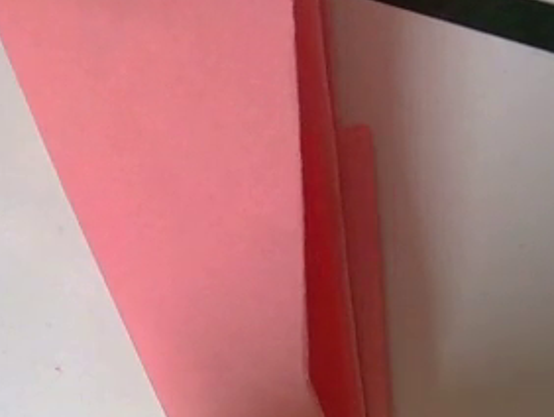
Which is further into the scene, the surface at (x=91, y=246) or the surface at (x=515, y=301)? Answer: the surface at (x=91, y=246)
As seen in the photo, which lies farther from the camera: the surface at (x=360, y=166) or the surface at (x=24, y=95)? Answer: the surface at (x=24, y=95)
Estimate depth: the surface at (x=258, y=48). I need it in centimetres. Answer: 8.8 centimeters
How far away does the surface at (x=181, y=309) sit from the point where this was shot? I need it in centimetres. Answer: 9.7 centimeters
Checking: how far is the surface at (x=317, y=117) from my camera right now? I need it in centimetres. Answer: 8.5 centimeters
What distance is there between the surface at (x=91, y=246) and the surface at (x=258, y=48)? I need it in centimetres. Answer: 3.7 centimeters
